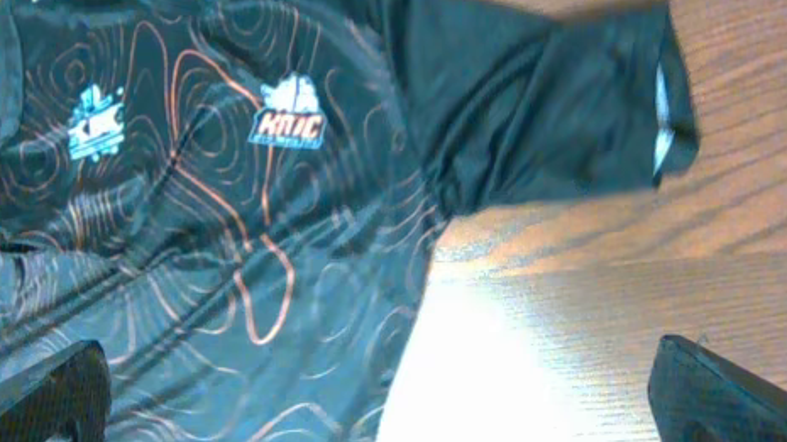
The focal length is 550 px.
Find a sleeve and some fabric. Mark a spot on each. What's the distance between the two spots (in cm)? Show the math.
Sleeve: at (547, 107), depth ≈ 37.4 cm
Fabric: at (224, 148), depth ≈ 47.2 cm
Gap across the image ≈ 24.8 cm
Depth gap = 47.2 − 37.4 = 9.8 cm
Distance = √(gap across the image² + depth gap²) = √(24.8² + 9.8²) = 26.7 cm
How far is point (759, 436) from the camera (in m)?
0.069
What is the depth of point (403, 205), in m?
0.417
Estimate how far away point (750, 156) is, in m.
0.342
